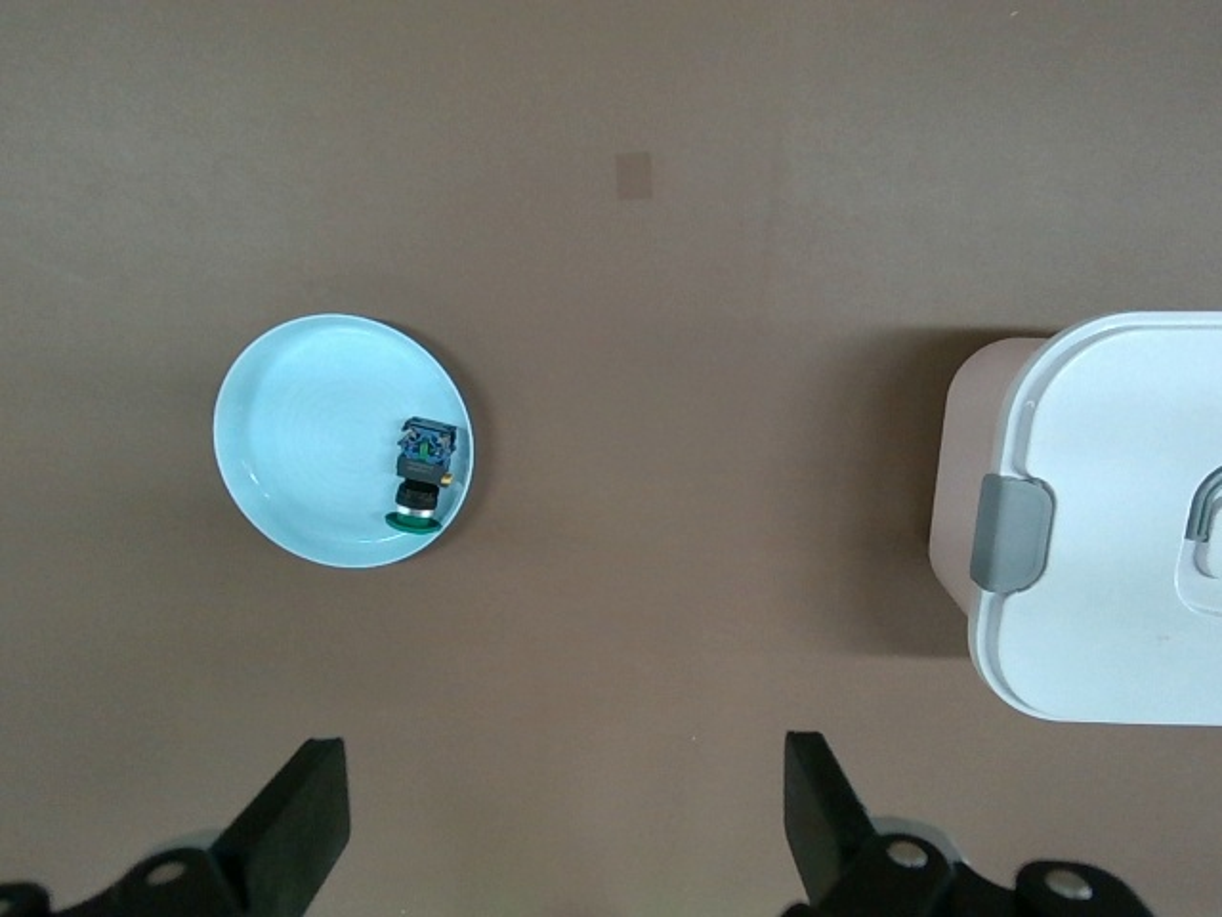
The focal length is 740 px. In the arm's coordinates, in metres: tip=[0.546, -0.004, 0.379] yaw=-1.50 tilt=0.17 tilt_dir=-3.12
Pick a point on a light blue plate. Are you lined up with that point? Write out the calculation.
Light blue plate: at (316, 400)
Going straight down, the gripper lands at: (606, 415)
Offset right in the picture ≈ -0.210 m
Offset up in the picture ≈ 0.015 m
Picture right, in the arm's axes = (cos(yaw), sin(yaw)) = (cos(-1.50), sin(-1.50)) = (0.071, -0.997)
Picture up, in the arm's axes = (-sin(yaw), cos(yaw)) = (0.997, 0.071)
Move = offset right × picture right + offset up × picture up = -0.210 × (0.071, -0.997) + 0.015 × (0.997, 0.071) = (0.000, 0.210) m
Goal = tip + move = (0.546, -0.004) + (0.000, 0.210) = (0.546, 0.206) m
Length of the move = √(0.000² + 0.210²) = 0.210 m
Lined up (within 0.02 m)? 0.210 ≥ 0.02, so no
